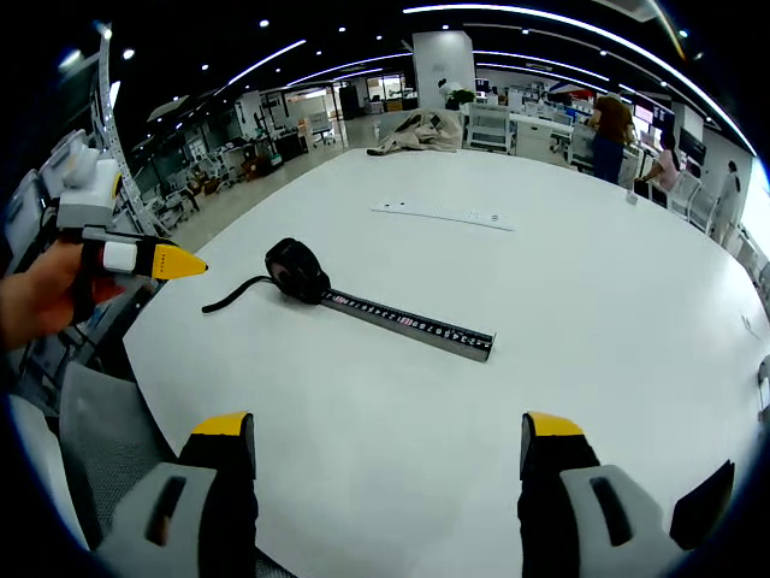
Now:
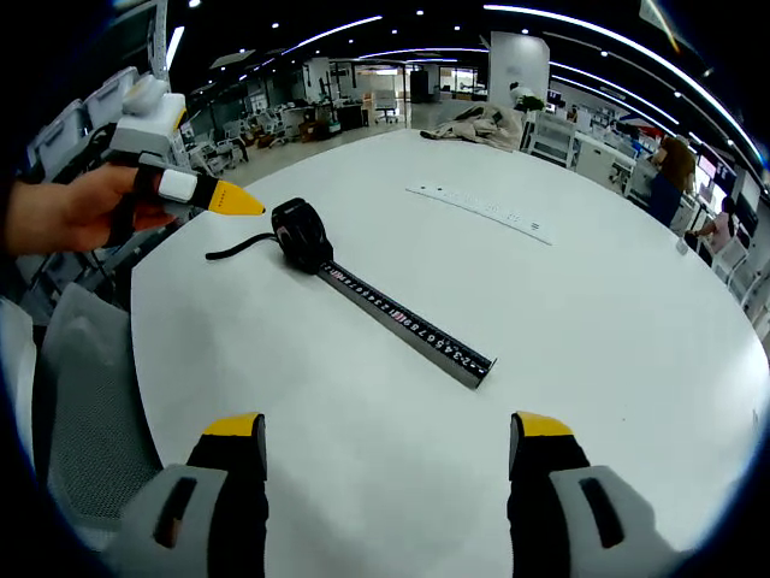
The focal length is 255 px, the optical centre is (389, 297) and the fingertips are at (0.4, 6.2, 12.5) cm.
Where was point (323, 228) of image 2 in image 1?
[316, 260]
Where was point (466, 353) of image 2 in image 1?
[470, 335]
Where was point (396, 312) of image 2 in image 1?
[403, 318]
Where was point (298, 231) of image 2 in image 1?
[298, 268]
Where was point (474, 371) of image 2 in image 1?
[481, 347]
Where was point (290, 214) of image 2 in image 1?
[286, 254]
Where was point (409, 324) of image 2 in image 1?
[417, 325]
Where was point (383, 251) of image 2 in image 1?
[371, 270]
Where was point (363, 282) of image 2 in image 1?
[366, 300]
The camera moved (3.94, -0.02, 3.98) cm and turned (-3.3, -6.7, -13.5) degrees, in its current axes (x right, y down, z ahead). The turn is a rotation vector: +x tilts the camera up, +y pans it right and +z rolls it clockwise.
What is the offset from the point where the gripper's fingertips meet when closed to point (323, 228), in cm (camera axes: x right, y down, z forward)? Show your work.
Same point in image 1: (316, 260)
Lens distortion: small
Without the rotation = (316, 260) rotated by (3.3, 6.7, 13.5) degrees = (359, 234)
Parallax in x = 359 - 323 = 36 px
Pixels from centre = 359 - 389 = -30 px
Depth = (focal length * move right - pixels from centre * move ahead) / parallax = (255 * 3.94 - (-30) * 3.98) / 36 = (1004.7 - (-119.4)) / 36 = 1124.1 / 36 = 31.2 cm
Right of the camera ~ -8.5 cm
Down from the camera ~ -8.8 cm
Offset = (right, down, depth) - fingertips = (-8.5, -8.8, 31.2) - (0.4, 6.2, 12.5) = (-8.9, -15.0, 18.7) cm
If I closed now, would that point be between the fingertips? no
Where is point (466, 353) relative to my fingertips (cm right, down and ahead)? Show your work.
Same point in image 1: (470, 335)
Lens distortion: small
Without the rotation = (470, 335) rotated by (3.3, 6.7, 13.5) degrees = (493, 344)
Parallax in x = 493 - 466 = 27 px
Pixels from centre = 493 - 389 = 104 px
Depth = (focal length * move right - pixels from centre * move ahead) / parallax = (255 * 3.94 - 104 * 3.98) / 27 = (1004.7 - 413.92) / 27 = 590.78 / 27 = 21.9 cm
Right of the camera ~ 6.9 cm
Down from the camera ~ 5.0 cm
Offset = (right, down, depth) - fingertips = (6.9, 5.0, 21.9) - (0.4, 6.2, 12.5) = (6.5, -1.2, 9.4) cm
If I closed now, would that point be between the fingertips? no
